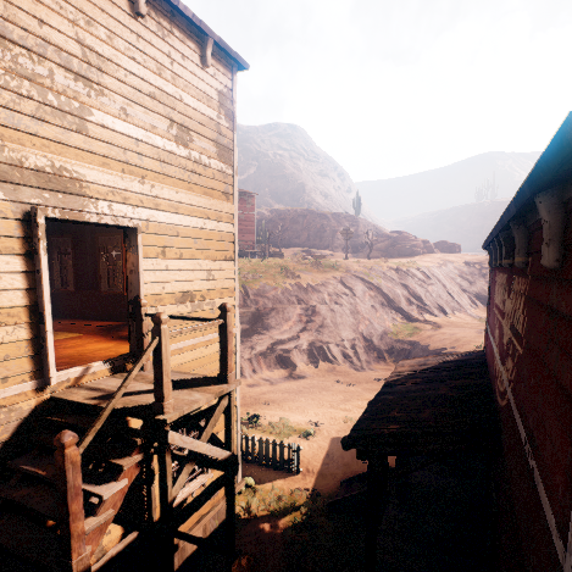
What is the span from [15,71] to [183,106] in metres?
3.18

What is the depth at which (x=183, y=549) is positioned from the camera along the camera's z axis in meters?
7.94

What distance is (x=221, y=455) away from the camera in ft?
17.7

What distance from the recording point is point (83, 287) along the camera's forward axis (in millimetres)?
11677

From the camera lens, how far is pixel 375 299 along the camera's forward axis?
3061 cm

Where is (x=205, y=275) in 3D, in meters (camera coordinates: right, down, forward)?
(-1.72, -0.19, 8.39)

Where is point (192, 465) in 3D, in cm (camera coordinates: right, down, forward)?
(-123, 237, 495)

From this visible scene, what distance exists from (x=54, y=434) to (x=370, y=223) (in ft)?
202

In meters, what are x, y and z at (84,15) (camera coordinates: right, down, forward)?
(-2.82, -3.76, 5.84)

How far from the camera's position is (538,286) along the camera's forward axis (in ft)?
11.2

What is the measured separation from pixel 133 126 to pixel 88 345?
165 inches

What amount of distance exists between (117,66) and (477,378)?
879 cm

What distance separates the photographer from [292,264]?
34.3 meters

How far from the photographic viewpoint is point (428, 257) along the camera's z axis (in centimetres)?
4756

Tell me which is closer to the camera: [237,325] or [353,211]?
[237,325]

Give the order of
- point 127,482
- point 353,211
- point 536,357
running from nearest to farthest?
1. point 536,357
2. point 127,482
3. point 353,211

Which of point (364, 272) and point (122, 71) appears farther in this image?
point (364, 272)

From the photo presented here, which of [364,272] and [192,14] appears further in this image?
[364,272]

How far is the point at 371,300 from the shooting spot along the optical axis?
1194 inches

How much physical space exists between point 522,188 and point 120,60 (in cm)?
619

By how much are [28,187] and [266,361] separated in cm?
1993

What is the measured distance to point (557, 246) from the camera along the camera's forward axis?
2630 millimetres

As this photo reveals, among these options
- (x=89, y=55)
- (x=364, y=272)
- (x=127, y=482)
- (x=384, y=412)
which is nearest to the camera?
(x=127, y=482)
